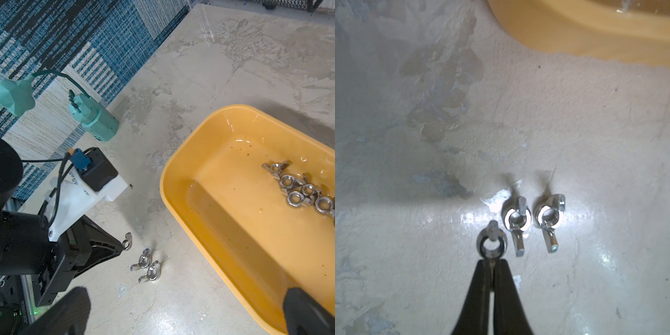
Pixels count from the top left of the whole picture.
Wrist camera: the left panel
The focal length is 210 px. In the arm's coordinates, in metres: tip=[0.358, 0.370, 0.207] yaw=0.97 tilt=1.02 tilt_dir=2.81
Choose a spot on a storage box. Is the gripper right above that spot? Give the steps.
Storage box: pixel (169, 197)
Going straight down, the gripper lands at: (239, 303)
Gap right in the picture ≈ -0.084 m
Gap up in the picture ≈ 0.121 m
Picture right, in the arm's axes = (cos(yaw), sin(yaw)) = (cos(0.97), sin(0.97)) = (0.565, 0.825)
Picture up, in the arm's axes = (-sin(yaw), cos(yaw)) = (-0.825, 0.565)
Move = gap right × picture right + gap up × picture up = -0.084 × (0.565, 0.825) + 0.121 × (-0.825, 0.565) = (-0.147, -0.001) m
Goal = tip + move = (0.358, 0.370) + (-0.147, -0.001) = (0.211, 0.369) m
Distance to move = √((-0.147)² + (-0.001)²) = 0.147 m
Lined up (within 0.02 m)? 0.147 ≥ 0.02, so no
